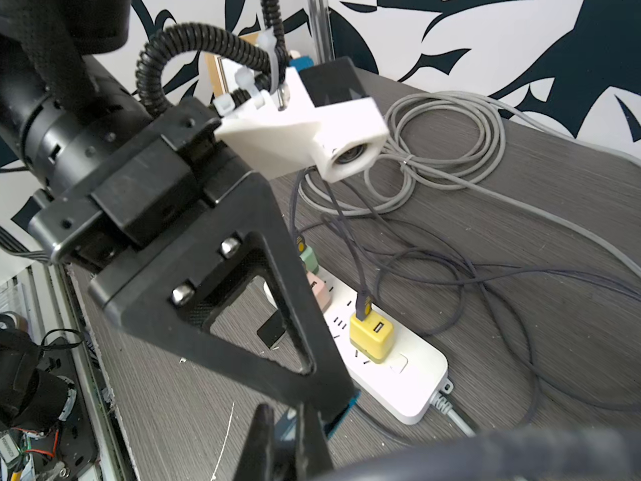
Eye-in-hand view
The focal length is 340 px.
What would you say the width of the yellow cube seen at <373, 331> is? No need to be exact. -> 2 in.
